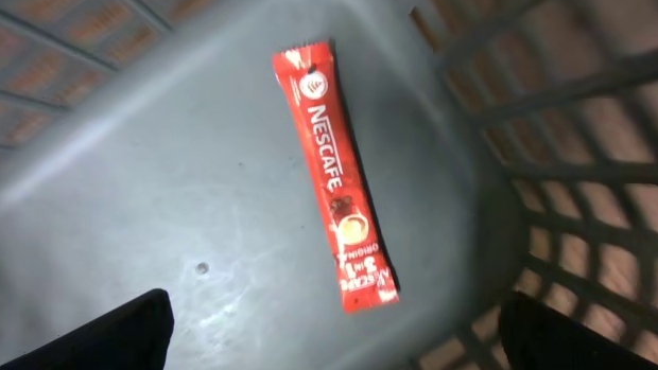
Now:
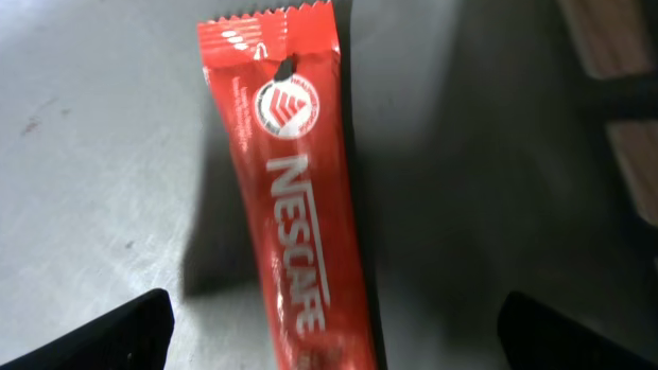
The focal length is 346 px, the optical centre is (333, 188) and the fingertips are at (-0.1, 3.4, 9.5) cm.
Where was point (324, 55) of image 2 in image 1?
[326, 62]
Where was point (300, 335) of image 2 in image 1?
[331, 190]
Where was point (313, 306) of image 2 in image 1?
[335, 175]
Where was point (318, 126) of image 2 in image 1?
[328, 91]
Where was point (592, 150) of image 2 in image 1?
[441, 85]
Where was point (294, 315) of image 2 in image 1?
[326, 180]
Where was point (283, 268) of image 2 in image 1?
[319, 156]
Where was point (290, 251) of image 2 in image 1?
[322, 148]
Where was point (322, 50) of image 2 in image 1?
[325, 60]
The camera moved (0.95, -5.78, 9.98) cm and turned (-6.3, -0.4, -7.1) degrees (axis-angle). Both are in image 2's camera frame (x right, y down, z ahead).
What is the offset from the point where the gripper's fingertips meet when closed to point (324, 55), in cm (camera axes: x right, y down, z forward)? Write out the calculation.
In image 1: (326, 62)
Lens distortion: small
With the camera's turn undone = (326, 62) rotated by (6.3, 0.4, 7.1) degrees = (347, 17)
Parallax in y = 17 - 55 = -38 px
Pixels from centre = 17 - 188 = -171 px
Depth = (focal length * move down - pixels from centre * move ahead) / parallax = (346 * (-5.78) - (-171) * 9.98) / (-38) = (-1999.88 - (-1706.58)) / (-38) = -293.3 / (-38) = 7.7 cm
Right of the camera = (x - centre x) * depth / focal length = (324 - 333) * 7.7 / 346 = -0.2 cm
Down from the camera = (y - centre y) * depth / focal length = (55 - 188) * 7.7 / 346 = -3.0 cm
Offset = (right, down, depth) - fingertips = (-0.2, -3.0, 7.7) - (-0.1, 3.4, 9.5) = (-0.1, -6.4, -1.8) cm
Between the fingers? no
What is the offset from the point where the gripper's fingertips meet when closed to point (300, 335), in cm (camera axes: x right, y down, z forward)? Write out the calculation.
In image 1: (331, 190)
Lens distortion: small
With the camera's turn undone = (331, 190) rotated by (6.3, 0.4, 7.1) degrees = (336, 152)
Parallax in y = 152 - 335 = -183 px
Pixels from centre = 152 - 188 = -36 px
Depth = (focal length * move down - pixels from centre * move ahead) / parallax = (346 * (-5.78) - (-36) * 9.98) / (-183) = (-1999.88 - (-359.28)) / (-183) = -1640.6 / (-183) = 9.0 cm
Right of the camera = (x - centre x) * depth / focal length = (300 - 333) * 9.0 / 346 = -0.9 cm
Down from the camera = (y - centre y) * depth / focal length = (335 - 188) * 9.0 / 346 = 3.8 cm
Offset = (right, down, depth) - fingertips = (-0.9, 3.8, 9.0) - (-0.1, 3.4, 9.5) = (-0.8, 0.4, -0.5) cm
Between the fingers? yes
